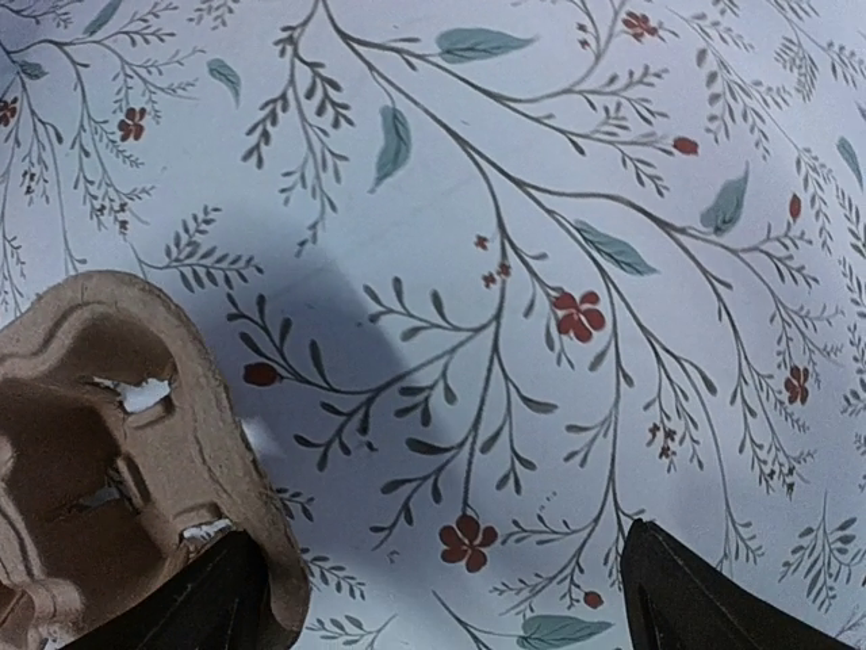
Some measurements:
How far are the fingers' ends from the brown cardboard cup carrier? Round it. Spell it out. Four inches.
